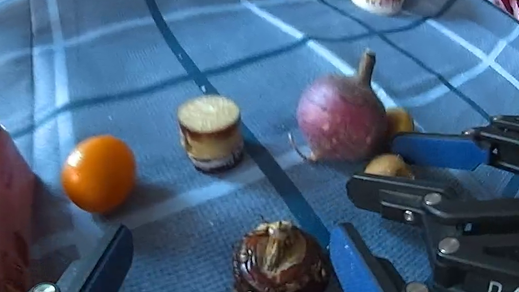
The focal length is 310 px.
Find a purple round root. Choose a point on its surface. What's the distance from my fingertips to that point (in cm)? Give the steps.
Where the fingertips would meet: pixel (229, 226), depth ~ 13.1 cm
Purple round root: pixel (342, 117), depth ~ 14.5 cm
Ahead = object depth - fingertip depth = 14.5 - 13.1 = 1.4 cm
Right of the fingertips ~ 5.5 cm
Down from the fingertips ~ -4.8 cm
Straight-line distance = sqrt(ahead**2 + right**2 + down**2) = sqrt(1.4**2 + 5.5**2 + (-4.8)**2) = 7.4 cm
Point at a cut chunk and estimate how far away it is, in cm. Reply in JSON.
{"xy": [210, 133], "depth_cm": 15.2}
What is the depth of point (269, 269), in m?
0.110
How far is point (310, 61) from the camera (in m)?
0.241
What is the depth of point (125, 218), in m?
0.146
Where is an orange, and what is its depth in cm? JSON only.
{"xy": [98, 173], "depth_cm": 13.4}
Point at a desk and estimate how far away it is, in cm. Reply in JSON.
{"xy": [138, 36], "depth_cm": 27.1}
